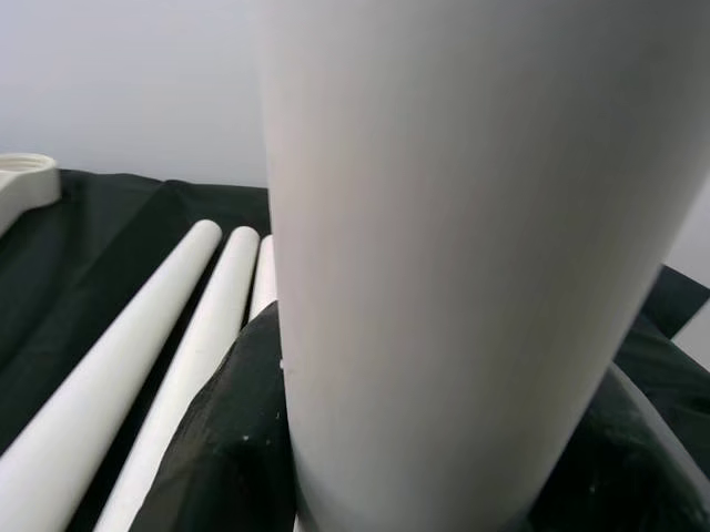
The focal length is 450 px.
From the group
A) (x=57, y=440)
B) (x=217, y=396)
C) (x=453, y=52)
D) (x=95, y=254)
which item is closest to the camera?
(x=453, y=52)

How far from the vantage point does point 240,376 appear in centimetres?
6.2

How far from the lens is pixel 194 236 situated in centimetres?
35.5

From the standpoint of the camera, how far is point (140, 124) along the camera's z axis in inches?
18.89

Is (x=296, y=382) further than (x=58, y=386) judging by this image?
No

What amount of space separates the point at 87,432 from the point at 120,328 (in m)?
0.069

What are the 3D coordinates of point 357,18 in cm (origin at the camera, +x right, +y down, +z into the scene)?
(0.0, -2.2, 4.1)

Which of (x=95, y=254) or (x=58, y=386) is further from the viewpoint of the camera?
(x=95, y=254)

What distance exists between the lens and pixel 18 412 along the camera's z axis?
0.184m

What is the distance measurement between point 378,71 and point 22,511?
0.162 meters

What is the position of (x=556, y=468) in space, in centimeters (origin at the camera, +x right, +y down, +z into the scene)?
(2.8, 2.8, 6.1)

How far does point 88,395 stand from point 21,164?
346 mm

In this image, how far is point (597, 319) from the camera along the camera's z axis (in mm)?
54

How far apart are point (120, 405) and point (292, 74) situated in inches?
7.02

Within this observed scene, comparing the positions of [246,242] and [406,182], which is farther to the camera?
[246,242]

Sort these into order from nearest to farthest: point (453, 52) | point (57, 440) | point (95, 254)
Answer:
1. point (453, 52)
2. point (57, 440)
3. point (95, 254)

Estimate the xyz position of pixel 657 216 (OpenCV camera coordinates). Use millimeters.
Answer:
(33, -5, 48)

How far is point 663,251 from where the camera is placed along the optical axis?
0.175 feet

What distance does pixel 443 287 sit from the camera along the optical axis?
0.050 metres

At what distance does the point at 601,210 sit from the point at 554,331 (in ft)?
0.051

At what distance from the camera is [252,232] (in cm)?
39.0

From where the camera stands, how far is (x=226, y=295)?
0.276 m

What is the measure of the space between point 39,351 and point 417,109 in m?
0.245
